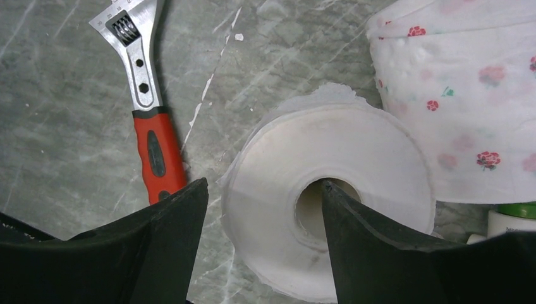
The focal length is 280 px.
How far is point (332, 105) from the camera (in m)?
0.136
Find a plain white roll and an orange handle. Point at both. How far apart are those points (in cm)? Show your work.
Plain white roll: pixel (326, 136), depth ≈ 13.8 cm
Orange handle: pixel (162, 170), depth ≈ 23.9 cm
Offset in the image plane ≈ 12.5 cm
Depth offset = 23.9 - 13.8 = 10.1 cm
Straight-line distance = √(offset in the image plane² + depth offset²) = √(12.5² + 10.1²) = 16.1 cm
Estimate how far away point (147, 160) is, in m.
0.238
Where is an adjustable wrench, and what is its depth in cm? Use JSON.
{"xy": [125, 23], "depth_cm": 22.0}
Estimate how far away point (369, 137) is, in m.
0.136
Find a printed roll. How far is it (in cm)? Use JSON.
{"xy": [452, 47], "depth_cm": 13.3}
